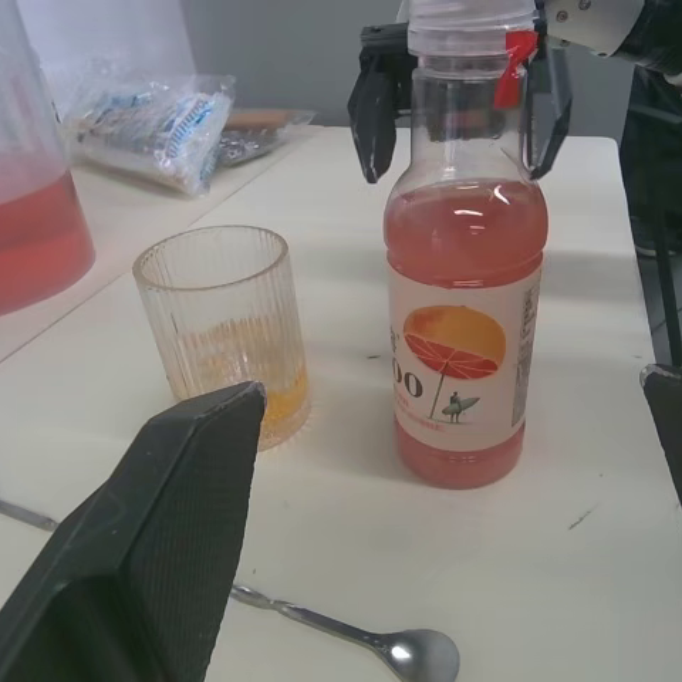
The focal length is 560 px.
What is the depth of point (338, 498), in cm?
25.3
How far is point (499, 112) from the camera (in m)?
0.185
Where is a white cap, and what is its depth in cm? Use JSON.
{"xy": [446, 27], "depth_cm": 17.1}
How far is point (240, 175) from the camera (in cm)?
62.0
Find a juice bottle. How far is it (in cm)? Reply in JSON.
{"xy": [465, 216], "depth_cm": 19.4}
